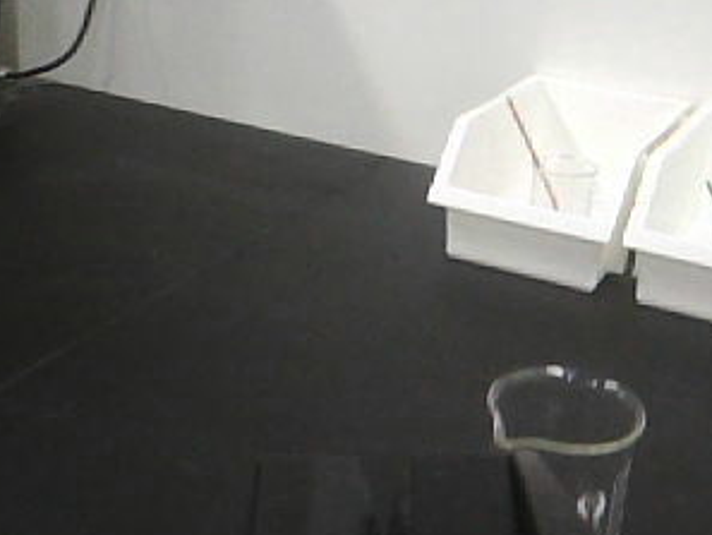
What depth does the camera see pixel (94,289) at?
89.9 centimetres
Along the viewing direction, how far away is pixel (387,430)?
74.1 centimetres
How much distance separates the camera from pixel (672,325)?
90.0 centimetres
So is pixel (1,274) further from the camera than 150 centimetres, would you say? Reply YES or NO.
NO
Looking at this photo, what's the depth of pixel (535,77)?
111.7 centimetres
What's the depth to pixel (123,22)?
133.6 centimetres
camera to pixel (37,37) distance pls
139.2 centimetres
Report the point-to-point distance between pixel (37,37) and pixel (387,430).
84.6 centimetres
